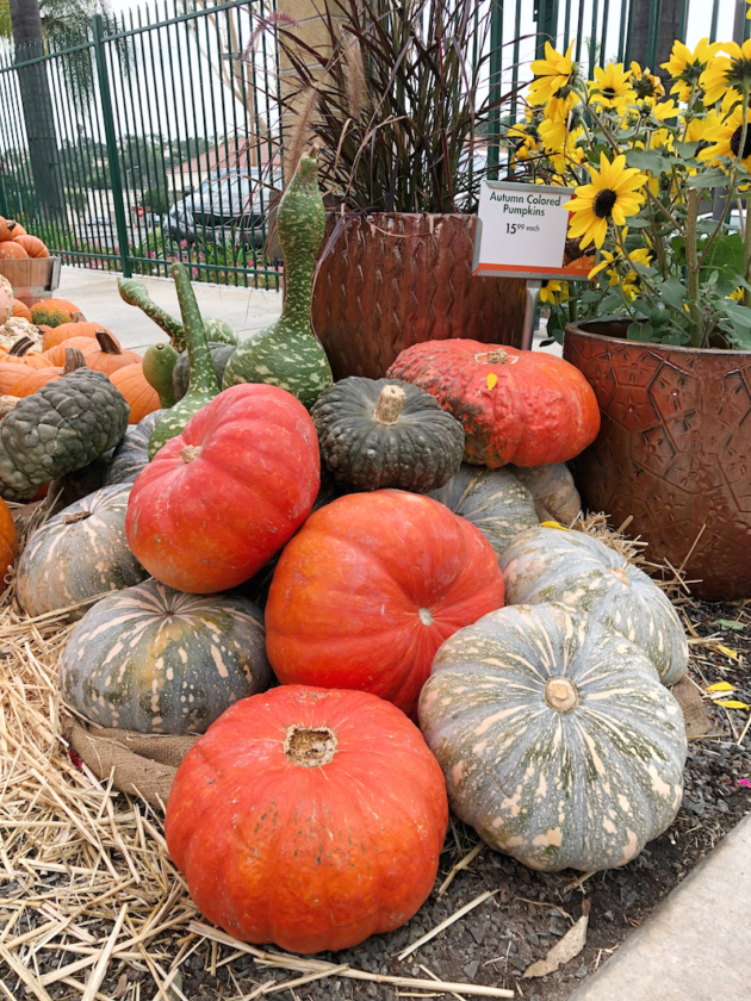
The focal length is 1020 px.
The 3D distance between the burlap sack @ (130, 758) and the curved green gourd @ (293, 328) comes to 0.65 metres.
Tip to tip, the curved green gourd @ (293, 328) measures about 0.33 metres.
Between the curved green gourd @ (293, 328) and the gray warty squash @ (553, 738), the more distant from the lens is the curved green gourd.
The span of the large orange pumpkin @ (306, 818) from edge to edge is 0.27 metres.
